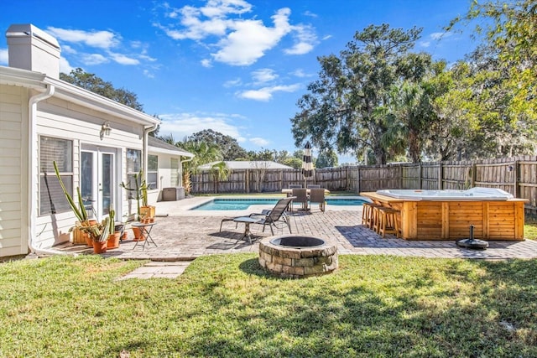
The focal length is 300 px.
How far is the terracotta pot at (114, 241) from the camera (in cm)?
561.5
